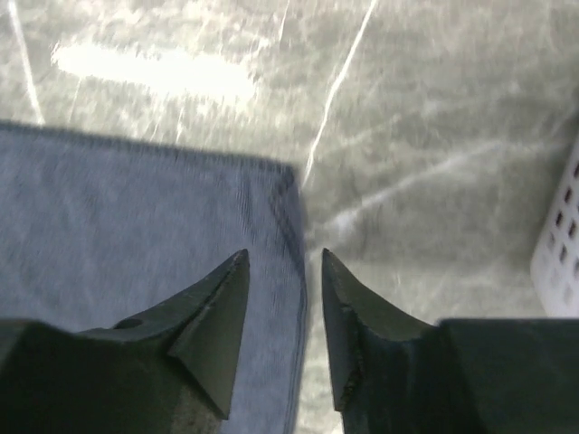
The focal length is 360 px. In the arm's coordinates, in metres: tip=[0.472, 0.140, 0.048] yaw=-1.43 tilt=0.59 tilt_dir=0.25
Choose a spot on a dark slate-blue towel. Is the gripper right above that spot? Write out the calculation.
Dark slate-blue towel: pixel (113, 223)
Where the gripper would land: (291, 233)
Offset right in the picture ≈ -0.093 m
Offset up in the picture ≈ 0.003 m
Picture right, in the arm's axes = (cos(yaw), sin(yaw)) = (cos(-1.43), sin(-1.43)) = (0.140, -0.990)
Picture up, in the arm's axes = (-sin(yaw), cos(yaw)) = (0.990, 0.140)
Move = offset right * picture right + offset up * picture up = -0.093 * (0.140, -0.990) + 0.003 * (0.990, 0.140) = (-0.010, 0.092) m
Target = tip + move = (0.472, 0.140) + (-0.010, 0.092) = (0.462, 0.232) m
Distance to move = sqrt((-0.010)^2 + 0.092^2) = 0.093 m
Lined up (within 0.02 m)? 0.093 >= 0.02, so no
